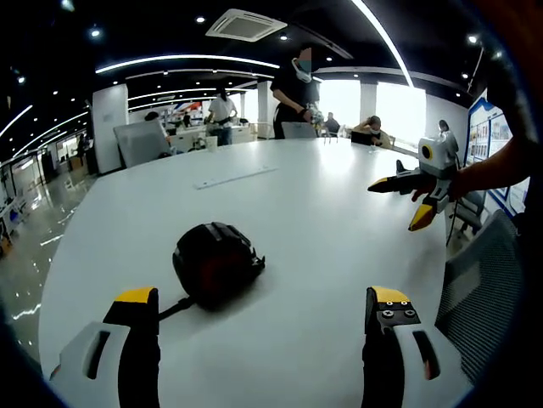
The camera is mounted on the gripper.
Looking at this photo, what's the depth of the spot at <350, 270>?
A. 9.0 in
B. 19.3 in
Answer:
A.
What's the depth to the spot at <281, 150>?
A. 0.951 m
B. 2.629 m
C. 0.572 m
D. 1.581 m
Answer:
A.
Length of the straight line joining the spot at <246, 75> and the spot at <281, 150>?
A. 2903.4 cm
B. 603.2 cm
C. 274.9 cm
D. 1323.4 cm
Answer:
B.
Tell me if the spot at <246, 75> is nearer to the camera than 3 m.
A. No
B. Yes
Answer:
A.
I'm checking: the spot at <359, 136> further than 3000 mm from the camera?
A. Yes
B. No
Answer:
B.
